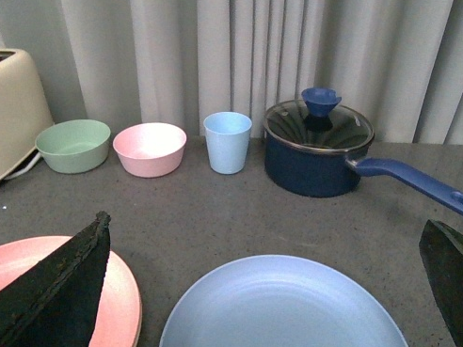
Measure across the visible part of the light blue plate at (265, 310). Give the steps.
Physical span ≈ 20.8 cm
Edge pixels: (172, 311), (386, 311)
Span in pixels = 386 − 172 = 214 px
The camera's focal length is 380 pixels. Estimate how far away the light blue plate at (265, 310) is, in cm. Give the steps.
Distance from the camera = focal length × physical span / span in pixels = 380 × 20.8 / 214 = 36.9 cm
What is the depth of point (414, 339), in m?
0.37
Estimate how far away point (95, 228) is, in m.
0.09
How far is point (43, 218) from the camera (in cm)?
50.9
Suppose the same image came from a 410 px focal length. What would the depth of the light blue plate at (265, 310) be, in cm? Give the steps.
Distance from the camera = focal length × physical span / span in pixels = 410 × 20.8 / 214 = 39.9 cm
